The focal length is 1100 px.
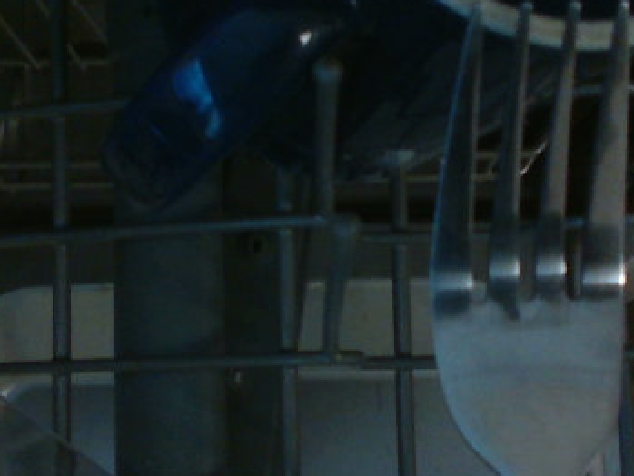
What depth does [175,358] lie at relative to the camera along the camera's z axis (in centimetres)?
26.4

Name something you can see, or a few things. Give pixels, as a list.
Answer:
- silver fork [529,371]

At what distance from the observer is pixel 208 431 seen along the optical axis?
0.269 m

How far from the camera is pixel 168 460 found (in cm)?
26.4

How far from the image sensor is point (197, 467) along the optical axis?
0.265m
